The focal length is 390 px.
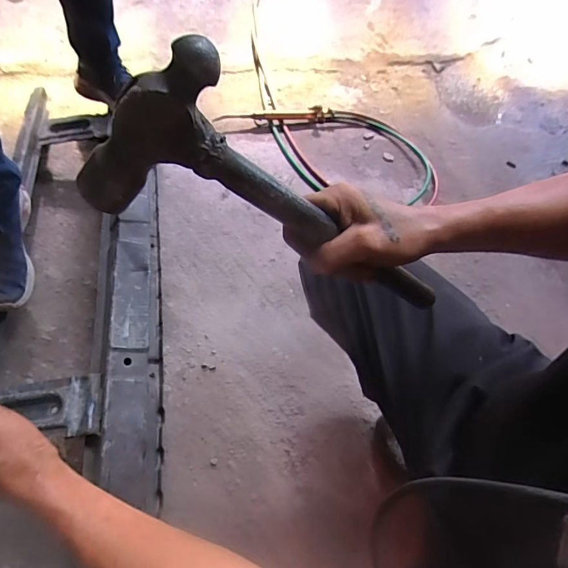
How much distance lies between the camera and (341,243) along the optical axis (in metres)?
0.326

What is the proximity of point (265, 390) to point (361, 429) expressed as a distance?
0.190 metres

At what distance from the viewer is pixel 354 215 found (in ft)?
1.096

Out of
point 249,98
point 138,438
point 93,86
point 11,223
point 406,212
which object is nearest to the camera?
point 406,212

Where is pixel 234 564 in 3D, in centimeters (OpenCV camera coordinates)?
(-3.5, 19.3, 27.2)

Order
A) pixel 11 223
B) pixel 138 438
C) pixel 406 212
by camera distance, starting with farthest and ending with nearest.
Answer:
1. pixel 11 223
2. pixel 138 438
3. pixel 406 212

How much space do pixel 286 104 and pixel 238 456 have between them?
1006mm

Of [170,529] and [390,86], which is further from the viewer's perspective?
[390,86]

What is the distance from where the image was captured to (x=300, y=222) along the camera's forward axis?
0.315m

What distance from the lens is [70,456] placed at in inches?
22.77

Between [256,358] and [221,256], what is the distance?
0.265 metres

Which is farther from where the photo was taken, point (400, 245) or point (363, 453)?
point (363, 453)

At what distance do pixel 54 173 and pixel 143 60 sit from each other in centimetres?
53.3

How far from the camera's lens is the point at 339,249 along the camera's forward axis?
324 millimetres

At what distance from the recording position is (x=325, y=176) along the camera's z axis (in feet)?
3.532

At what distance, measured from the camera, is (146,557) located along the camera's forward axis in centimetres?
25.8

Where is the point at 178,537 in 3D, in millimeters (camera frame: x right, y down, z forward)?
(-77, 184, 281)

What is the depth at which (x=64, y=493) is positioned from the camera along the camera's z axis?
27.8cm

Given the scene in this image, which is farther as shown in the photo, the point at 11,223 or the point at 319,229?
the point at 11,223

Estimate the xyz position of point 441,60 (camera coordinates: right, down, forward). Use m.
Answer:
(0.540, -0.782, 1.441)

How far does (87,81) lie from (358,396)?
97.1 centimetres

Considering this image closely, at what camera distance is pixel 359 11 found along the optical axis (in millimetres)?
1450

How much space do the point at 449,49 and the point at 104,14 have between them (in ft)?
3.970
